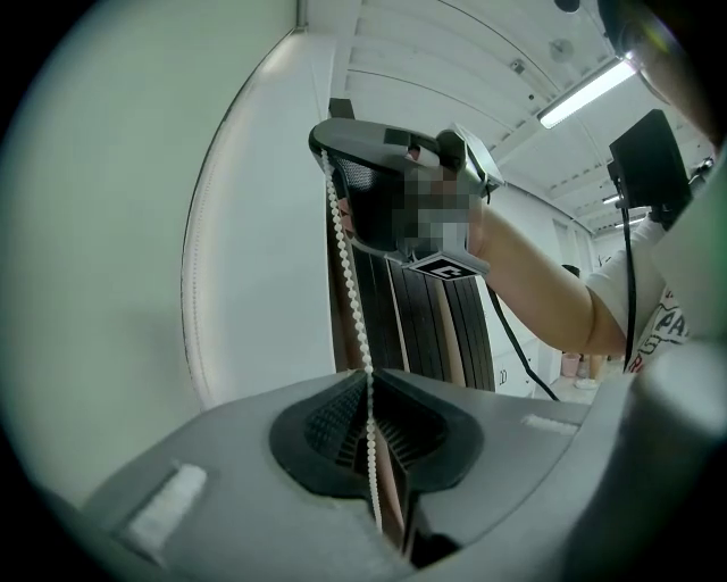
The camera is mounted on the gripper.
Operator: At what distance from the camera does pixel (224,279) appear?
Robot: About 0.225 meters
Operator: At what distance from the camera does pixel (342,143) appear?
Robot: About 0.109 meters
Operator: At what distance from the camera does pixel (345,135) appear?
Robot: About 0.109 meters
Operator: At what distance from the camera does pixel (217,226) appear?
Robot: About 0.225 meters
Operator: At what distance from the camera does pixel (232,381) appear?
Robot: About 0.215 meters
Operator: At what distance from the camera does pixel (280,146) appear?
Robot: About 0.255 meters
